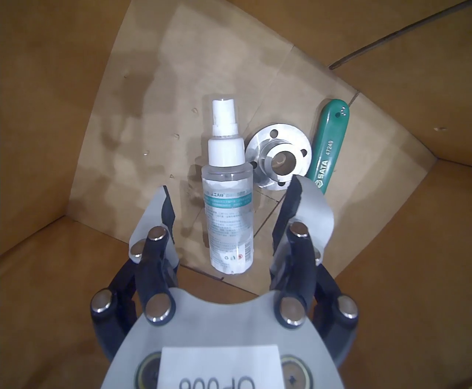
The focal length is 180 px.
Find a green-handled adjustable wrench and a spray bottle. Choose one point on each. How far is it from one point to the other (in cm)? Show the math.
Green-handled adjustable wrench: pixel (328, 139), depth ~ 13.4 cm
Spray bottle: pixel (226, 177), depth ~ 11.5 cm
Offset across the image ~ 8.4 cm
Depth offset = 13.4 - 11.5 = 1.9 cm
Straight-line distance = sqrt(offset across the image**2 + depth offset**2) = sqrt(8.4**2 + 1.9**2) = 8.6 cm
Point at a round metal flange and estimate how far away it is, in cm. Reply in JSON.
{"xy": [279, 151], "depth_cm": 13.3}
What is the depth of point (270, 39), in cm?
12.3
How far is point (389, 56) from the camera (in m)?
0.093
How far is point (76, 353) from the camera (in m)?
0.090
